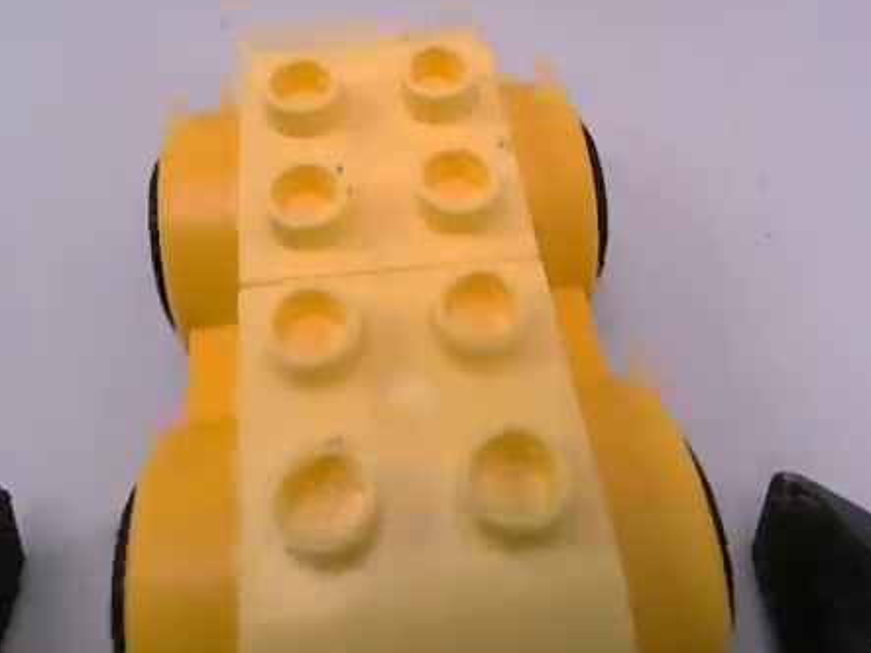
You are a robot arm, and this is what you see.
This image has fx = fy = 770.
How far does the yellow block at <427, 555> sit from the gripper fingertips (mm)?
34 millimeters.

